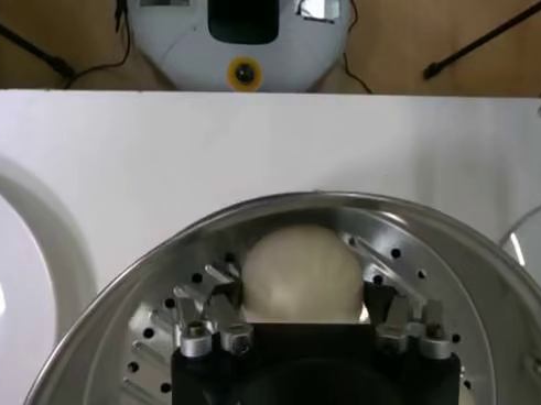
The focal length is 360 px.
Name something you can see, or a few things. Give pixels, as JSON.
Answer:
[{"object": "baozi", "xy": [299, 275]}]

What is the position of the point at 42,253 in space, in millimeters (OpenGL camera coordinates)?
(-212, -48, -342)

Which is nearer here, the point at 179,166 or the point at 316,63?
the point at 179,166

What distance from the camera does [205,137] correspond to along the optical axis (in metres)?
0.385

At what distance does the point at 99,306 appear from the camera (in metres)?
0.164

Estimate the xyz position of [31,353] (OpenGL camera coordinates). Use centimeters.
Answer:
(-22.4, -14.2, -34.5)

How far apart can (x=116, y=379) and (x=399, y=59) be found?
1.272 meters

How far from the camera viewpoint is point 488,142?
1.371ft

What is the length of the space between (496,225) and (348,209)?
27.8 centimetres

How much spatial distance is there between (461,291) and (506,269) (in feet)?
0.232

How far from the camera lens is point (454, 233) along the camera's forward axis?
18.4 cm

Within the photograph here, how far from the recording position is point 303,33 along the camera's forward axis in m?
0.926

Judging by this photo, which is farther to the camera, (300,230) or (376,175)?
(376,175)

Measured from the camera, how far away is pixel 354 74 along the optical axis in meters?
1.197

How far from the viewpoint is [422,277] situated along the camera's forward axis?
254 millimetres

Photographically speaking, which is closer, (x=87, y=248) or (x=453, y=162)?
(x=87, y=248)

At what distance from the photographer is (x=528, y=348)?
0.215m

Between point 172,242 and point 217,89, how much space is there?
839mm
